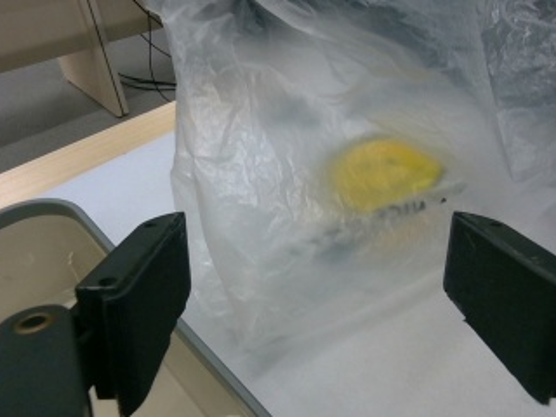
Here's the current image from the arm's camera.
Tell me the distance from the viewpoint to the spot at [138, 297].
6.9 cm
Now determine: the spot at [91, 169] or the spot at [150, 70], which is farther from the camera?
the spot at [150, 70]
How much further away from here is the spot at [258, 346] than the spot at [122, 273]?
19.9 cm
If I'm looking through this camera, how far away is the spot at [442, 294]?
30.1 cm
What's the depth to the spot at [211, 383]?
18.5 cm
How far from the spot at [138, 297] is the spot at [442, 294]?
28.6 cm
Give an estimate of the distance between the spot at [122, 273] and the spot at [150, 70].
209.8 cm
